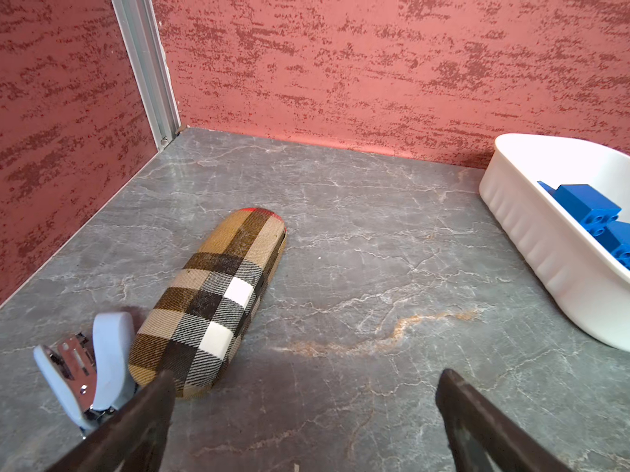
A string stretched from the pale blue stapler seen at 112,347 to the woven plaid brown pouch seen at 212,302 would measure 6.1 cm.
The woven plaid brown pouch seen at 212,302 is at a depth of 17.2 cm.
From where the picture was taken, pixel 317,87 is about 39.0 cm away.
